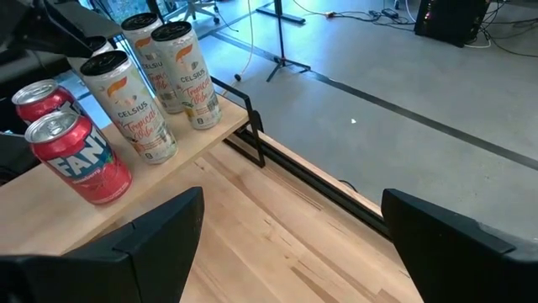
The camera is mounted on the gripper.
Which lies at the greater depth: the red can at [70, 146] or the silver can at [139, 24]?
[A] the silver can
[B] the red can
[A] the silver can
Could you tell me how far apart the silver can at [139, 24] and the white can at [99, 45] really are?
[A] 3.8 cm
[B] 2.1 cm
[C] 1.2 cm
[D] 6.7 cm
[D] 6.7 cm
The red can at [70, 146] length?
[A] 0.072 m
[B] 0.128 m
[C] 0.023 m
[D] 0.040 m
[B] 0.128 m
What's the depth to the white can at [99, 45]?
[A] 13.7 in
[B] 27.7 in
[A] 13.7 in
